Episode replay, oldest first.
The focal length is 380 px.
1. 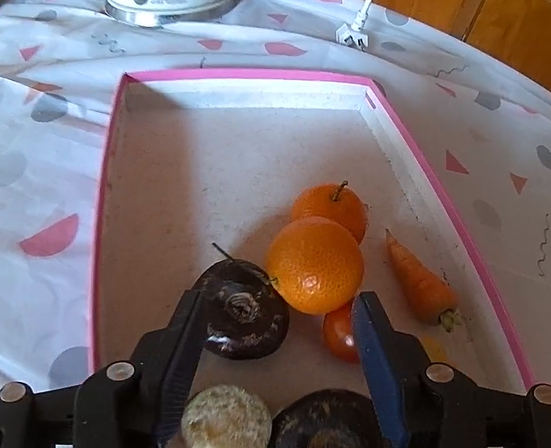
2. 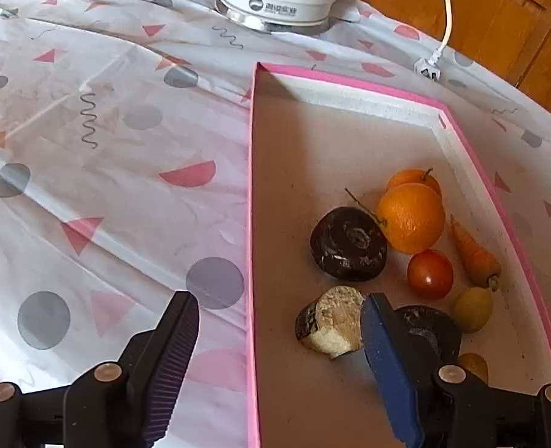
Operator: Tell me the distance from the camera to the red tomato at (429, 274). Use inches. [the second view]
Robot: 8.0
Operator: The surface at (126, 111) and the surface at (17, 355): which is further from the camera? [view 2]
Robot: surface at (126, 111)
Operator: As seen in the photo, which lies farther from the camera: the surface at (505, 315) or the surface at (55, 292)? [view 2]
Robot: surface at (505, 315)
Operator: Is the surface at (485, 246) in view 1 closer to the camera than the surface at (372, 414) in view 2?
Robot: No.
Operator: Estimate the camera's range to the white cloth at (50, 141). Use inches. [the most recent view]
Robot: 8.9
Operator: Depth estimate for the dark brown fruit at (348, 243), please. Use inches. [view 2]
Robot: 7.8
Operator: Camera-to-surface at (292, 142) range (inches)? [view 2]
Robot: 10.9
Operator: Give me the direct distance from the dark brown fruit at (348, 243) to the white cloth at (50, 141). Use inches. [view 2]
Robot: 8.4
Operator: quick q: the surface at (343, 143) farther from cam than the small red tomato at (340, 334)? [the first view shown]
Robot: Yes.
